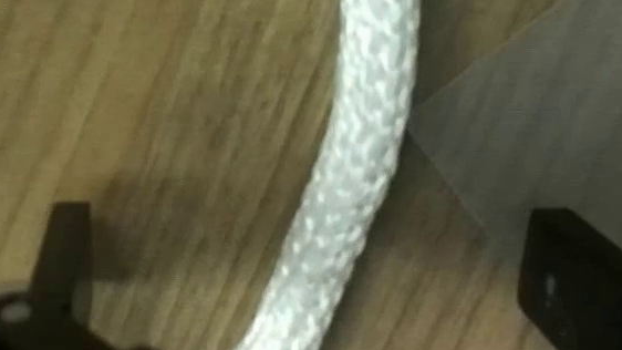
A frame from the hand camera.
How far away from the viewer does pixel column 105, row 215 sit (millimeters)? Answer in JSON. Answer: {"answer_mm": 158}
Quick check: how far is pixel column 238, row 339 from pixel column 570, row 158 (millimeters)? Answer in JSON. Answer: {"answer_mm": 74}
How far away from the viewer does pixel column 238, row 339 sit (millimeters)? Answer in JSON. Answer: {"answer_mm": 171}
